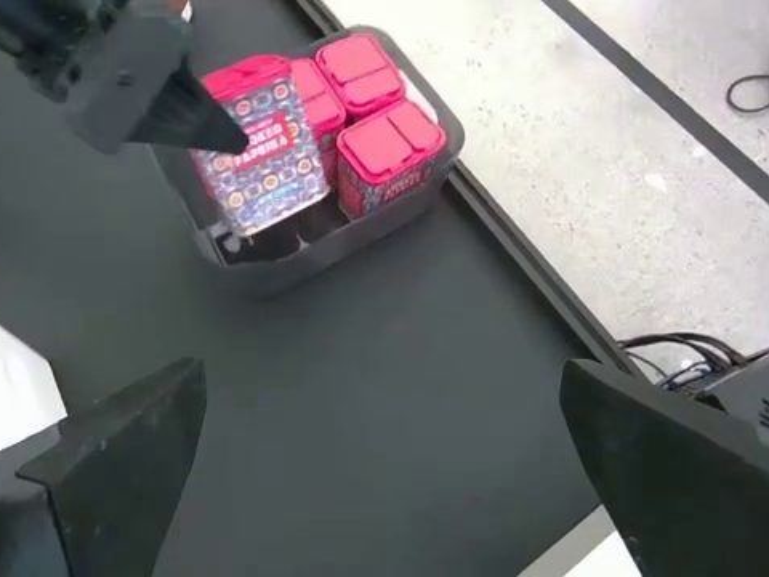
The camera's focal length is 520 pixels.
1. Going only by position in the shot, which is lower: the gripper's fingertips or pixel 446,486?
pixel 446,486
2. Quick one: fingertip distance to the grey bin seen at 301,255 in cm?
25.4
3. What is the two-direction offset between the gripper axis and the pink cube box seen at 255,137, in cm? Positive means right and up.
[-5.6, 3.5]
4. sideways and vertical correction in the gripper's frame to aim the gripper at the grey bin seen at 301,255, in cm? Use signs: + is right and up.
[-3.6, -4.7]
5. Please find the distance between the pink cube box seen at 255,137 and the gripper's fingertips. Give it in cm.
20.9
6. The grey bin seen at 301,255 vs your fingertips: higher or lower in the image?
higher
